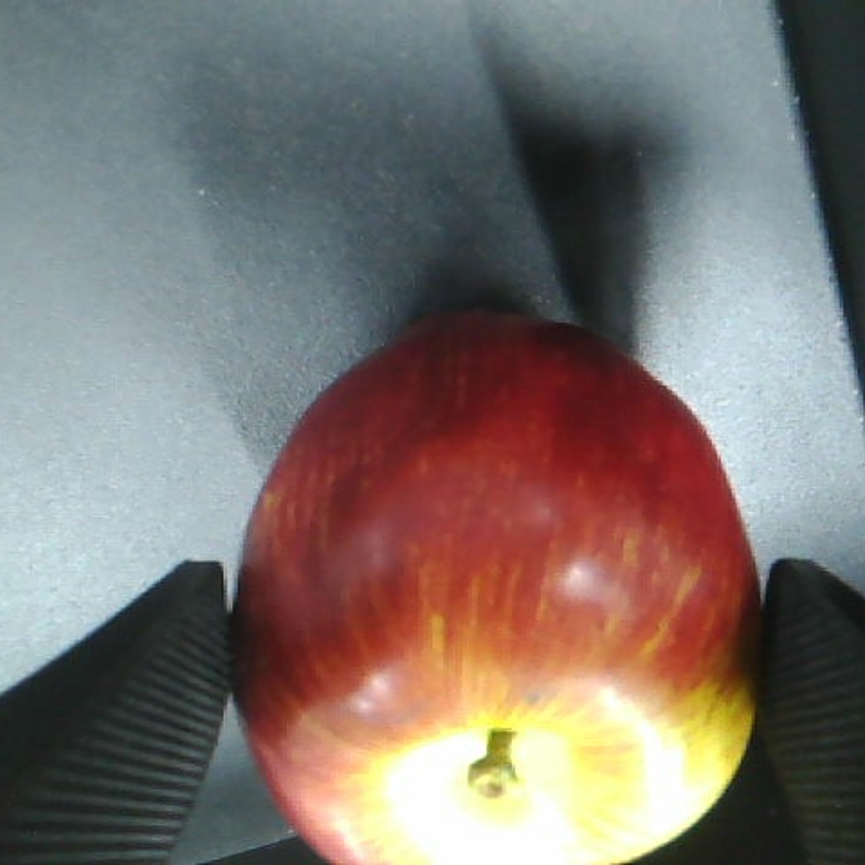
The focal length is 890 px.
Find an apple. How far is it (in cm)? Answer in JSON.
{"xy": [494, 613], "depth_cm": 9.2}
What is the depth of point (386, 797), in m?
0.10
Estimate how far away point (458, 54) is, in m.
0.14
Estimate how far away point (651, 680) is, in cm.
9.3
